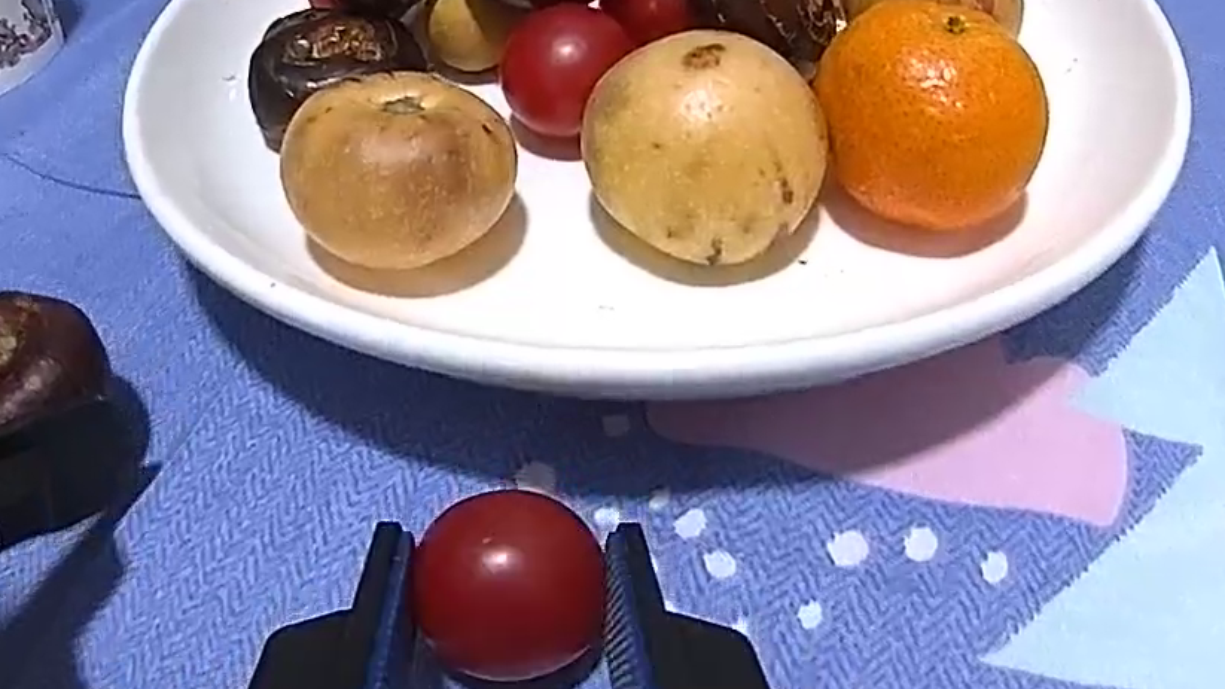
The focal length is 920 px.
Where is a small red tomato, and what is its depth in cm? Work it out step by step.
Pixel: (509, 570)
Opposite edges: (507, 490), (507, 682)
Size in the image = 682 − 490 = 192 px
Actual size ≈ 2.6 cm
Distance from the camera = focal length × actual size ÷ size in the image = 920 × 2.6 ÷ 192 = 12.5 cm
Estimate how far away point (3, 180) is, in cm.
24.9
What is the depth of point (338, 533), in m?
0.153
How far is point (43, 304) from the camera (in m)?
0.160
